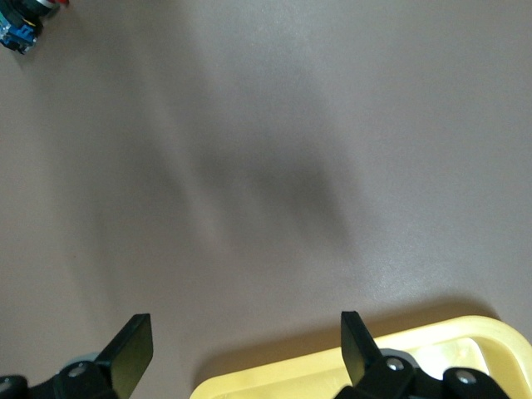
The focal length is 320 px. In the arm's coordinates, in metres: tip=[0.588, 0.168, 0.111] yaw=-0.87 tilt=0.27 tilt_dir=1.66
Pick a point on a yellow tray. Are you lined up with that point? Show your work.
Yellow tray: pixel (483, 344)
Spot straight below the gripper: (283, 275)
Offset right in the image ≈ 0.149 m
Offset up in the image ≈ -0.046 m
Image right, in the arm's axes = (cos(yaw), sin(yaw)) = (cos(-0.87), sin(-0.87)) = (0.645, -0.764)
Image up, in the arm's axes = (-sin(yaw), cos(yaw)) = (0.764, 0.645)
Move = offset right × image right + offset up × image up = 0.149 × (0.645, -0.764) + (-0.046) × (0.764, 0.645) = (0.061, -0.144) m
New position = tip + move = (0.588, 0.168) + (0.061, -0.144) = (0.649, 0.024) m
Length of the move = √(0.061² + (-0.144)²) = 0.156 m
Lined up (within 0.02 m)? 0.156 ≥ 0.02, so no
